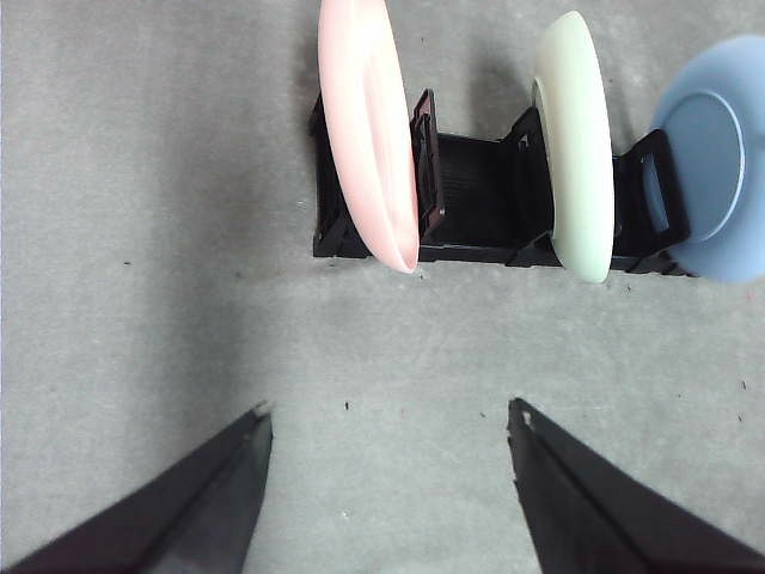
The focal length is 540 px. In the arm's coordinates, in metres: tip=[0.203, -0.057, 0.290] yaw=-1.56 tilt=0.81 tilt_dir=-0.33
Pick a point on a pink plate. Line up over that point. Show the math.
Pink plate: pixel (369, 133)
Going straight down, the gripper lands at: (261, 484)
Offset right in the image ≈ 0.024 m
Offset up in the image ≈ 0.164 m
Image right, in the arm's axes = (cos(yaw), sin(yaw)) = (cos(-1.56), sin(-1.56)) = (0.011, -1.000)
Image up, in the arm's axes = (-sin(yaw), cos(yaw)) = (1.000, 0.011)
Move = offset right * image right + offset up * image up = 0.024 * (0.011, -1.000) + 0.164 * (1.000, 0.011) = (0.164, -0.022) m
New position = tip + move = (0.203, -0.057) + (0.164, -0.022) = (0.367, -0.079) m
Distance to move = sqrt(0.164^2 + (-0.022)^2) = 0.165 m
Lined up before moving (within 0.02 m)? 0.165 >= 0.02, so no
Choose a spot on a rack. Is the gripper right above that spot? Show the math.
Rack: pixel (478, 202)
Going straight down, the gripper lands at: (261, 484)
Offset right in the image ≈ 0.162 m
Offset up in the image ≈ 0.229 m
Image right, in the arm's axes = (cos(yaw), sin(yaw)) = (cos(-1.56), sin(-1.56)) = (0.011, -1.000)
Image up, in the arm's axes = (-sin(yaw), cos(yaw)) = (1.000, 0.011)
Move = offset right * image right + offset up * image up = 0.162 * (0.011, -1.000) + 0.229 * (1.000, 0.011) = (0.231, -0.159) m
New position = tip + move = (0.203, -0.057) + (0.231, -0.159) = (0.434, -0.216) m
Distance to move = sqrt(0.231^2 + (-0.159)^2) = 0.280 m
Lined up (within 0.02 m)? 0.280 >= 0.02, so no
